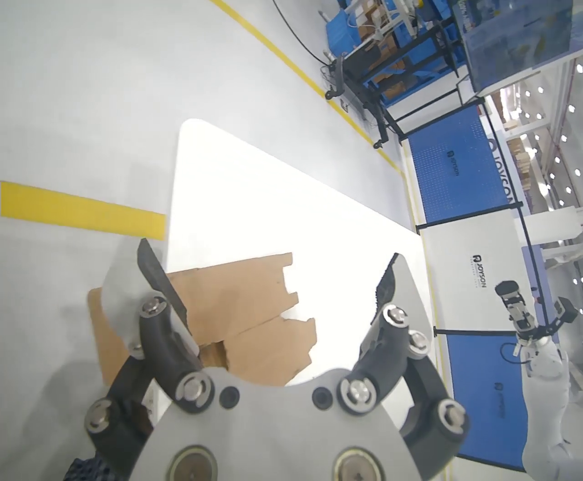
Prompt: how far past the overhanging carton seen at 237,296 is the table seen at 273,204, depth-wise
(Unit: cm) Round it. Number only.
Response: 9

Prompt: Is the spot at pixel 200,231 less than 10 centimetres from the camera?
Response: No

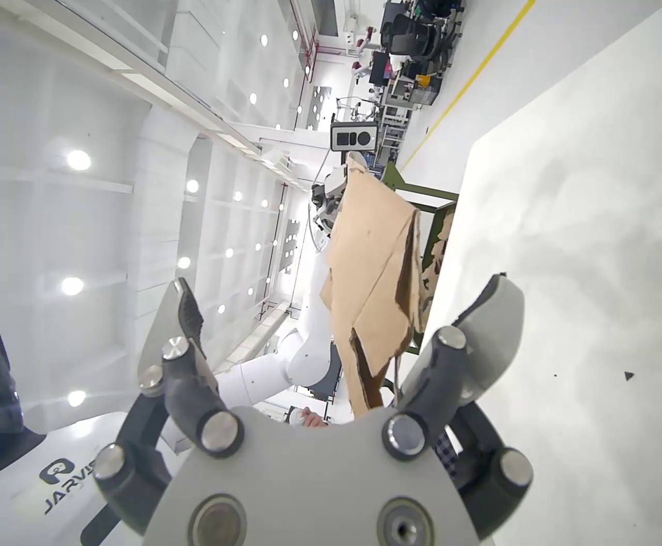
Prompt: how far past the spot at pixel 117,60 is the spot at pixel 55,321, depth-wise
(Unit: cm) Round it. Number only.
Response: 66

Prompt: Is the spot at pixel 244,41 less than 1000 centimetres from the camera?
Response: Yes

